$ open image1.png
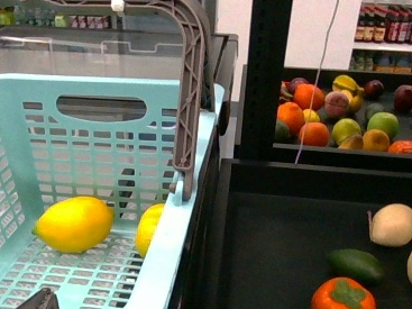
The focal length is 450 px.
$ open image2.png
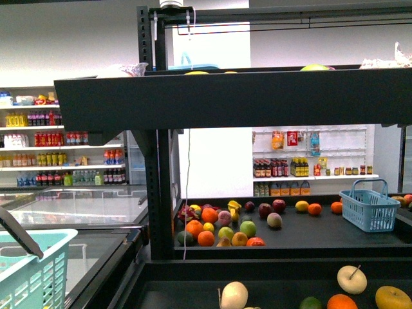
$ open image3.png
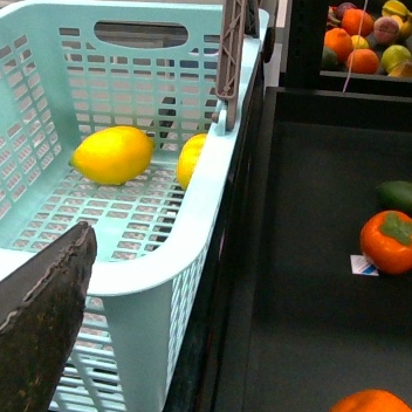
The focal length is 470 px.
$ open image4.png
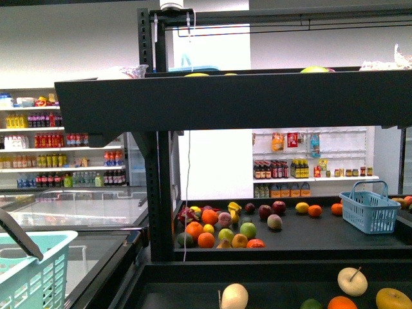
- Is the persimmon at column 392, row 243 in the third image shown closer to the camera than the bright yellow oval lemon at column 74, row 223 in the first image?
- No
